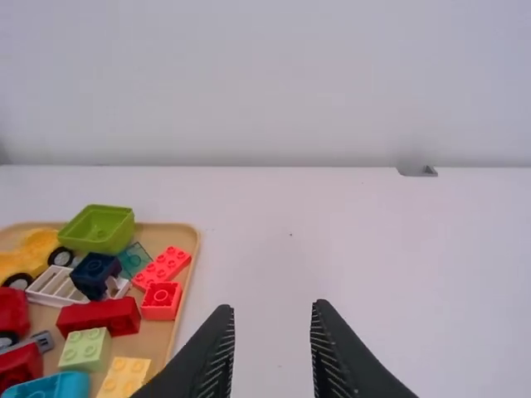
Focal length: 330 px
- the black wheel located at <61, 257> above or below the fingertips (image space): Above.
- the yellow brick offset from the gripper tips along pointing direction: 10.2 cm.
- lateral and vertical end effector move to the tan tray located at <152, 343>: 11.3 cm to the left; 17.9 cm down.
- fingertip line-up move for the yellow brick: 11.8 cm to the left; 16.7 cm down.
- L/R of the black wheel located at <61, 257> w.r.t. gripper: Left.
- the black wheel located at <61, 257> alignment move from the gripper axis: 24.0 cm to the left; 14.4 cm down.
